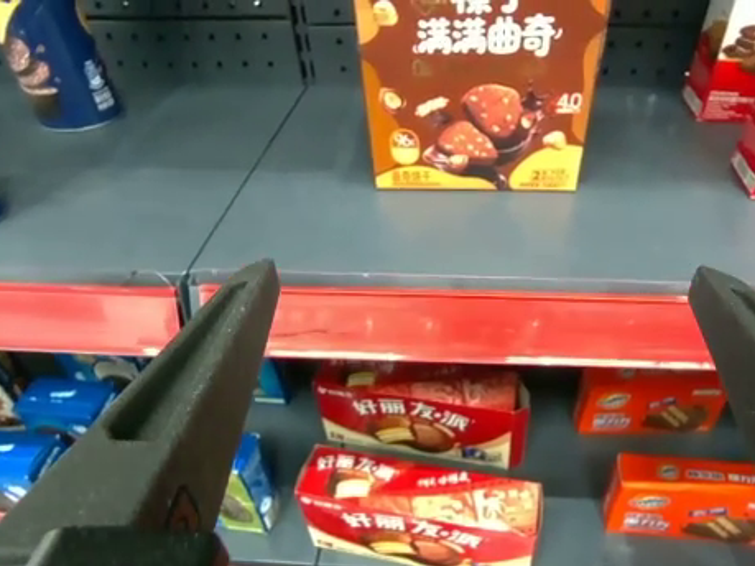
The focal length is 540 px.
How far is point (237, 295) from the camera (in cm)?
10.8
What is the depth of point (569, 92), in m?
0.314
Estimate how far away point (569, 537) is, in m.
0.593
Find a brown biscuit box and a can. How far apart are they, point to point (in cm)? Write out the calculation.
Brown biscuit box: at (479, 66), depth ≈ 30.0 cm
Can: at (37, 27), depth ≈ 38.3 cm
Offset in the image plane ≈ 32.0 cm
Depth offset = 38.3 - 30.0 = 8.3 cm
Straight-line distance = sqrt(offset in the image plane^2 + depth offset^2) = sqrt(32.0^2 + 8.3^2) = 33.1 cm
